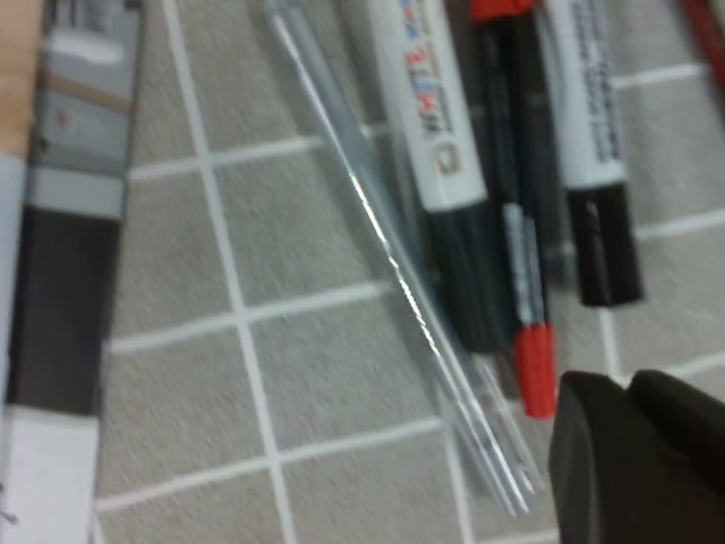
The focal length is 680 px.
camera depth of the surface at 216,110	16.6cm
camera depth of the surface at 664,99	17.9cm
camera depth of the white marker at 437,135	16.1cm
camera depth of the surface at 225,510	18.1cm
